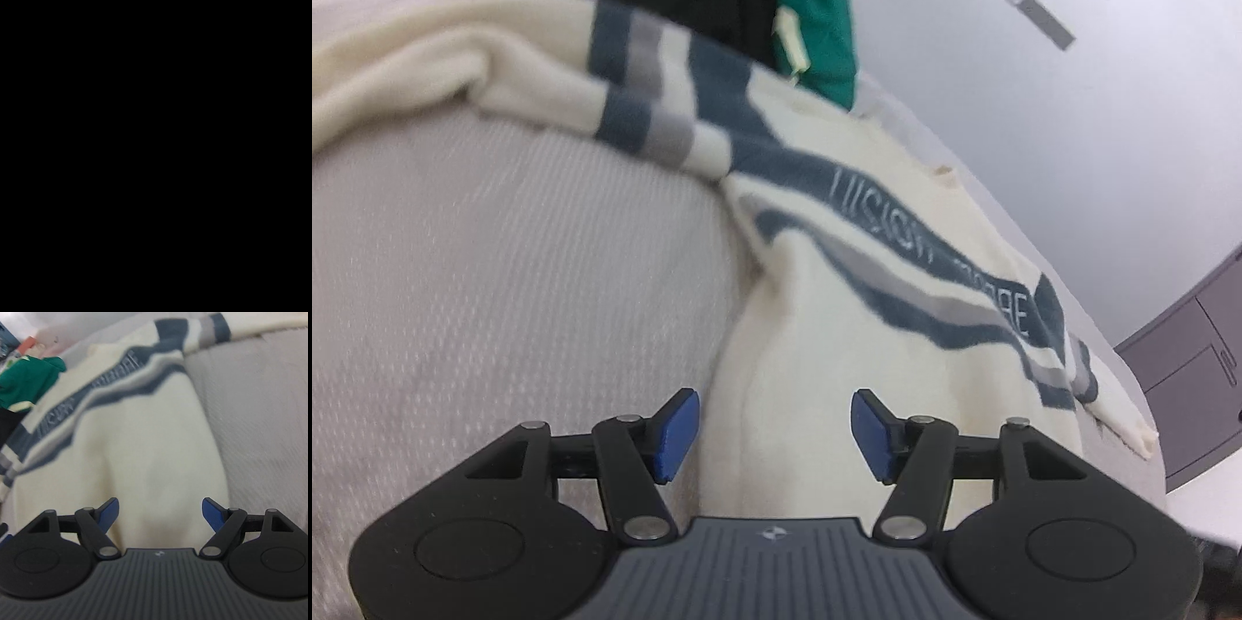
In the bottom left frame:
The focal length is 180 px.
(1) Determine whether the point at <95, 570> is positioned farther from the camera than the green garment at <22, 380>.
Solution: no
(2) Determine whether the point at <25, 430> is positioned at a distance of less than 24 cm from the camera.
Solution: no
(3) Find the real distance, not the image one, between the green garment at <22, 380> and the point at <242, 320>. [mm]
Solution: 671 mm
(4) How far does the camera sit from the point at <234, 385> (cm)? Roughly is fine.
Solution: 22 cm
